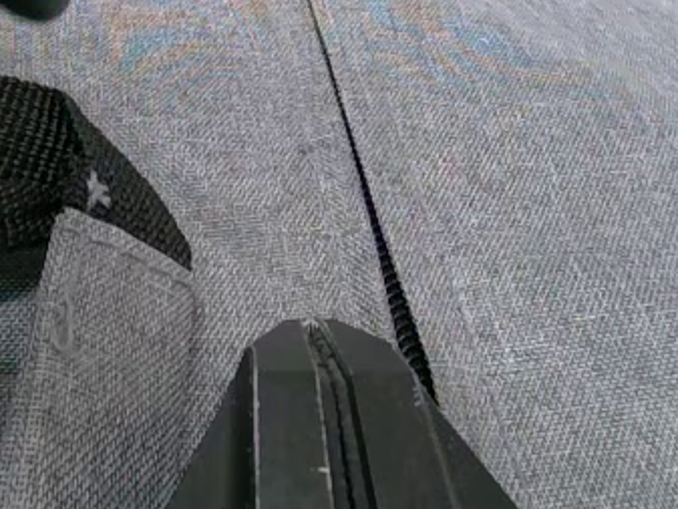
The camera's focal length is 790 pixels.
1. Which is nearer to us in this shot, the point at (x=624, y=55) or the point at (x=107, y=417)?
The point at (x=107, y=417).
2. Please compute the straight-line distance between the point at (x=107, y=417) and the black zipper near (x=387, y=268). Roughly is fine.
Approximately 2 inches.
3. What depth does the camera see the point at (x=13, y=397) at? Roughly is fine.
Approximately 3 inches.
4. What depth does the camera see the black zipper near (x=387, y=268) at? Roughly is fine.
Approximately 4 inches.
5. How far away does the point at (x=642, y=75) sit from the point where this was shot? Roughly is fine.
Approximately 7 inches.
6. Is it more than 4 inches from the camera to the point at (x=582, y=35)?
Yep.
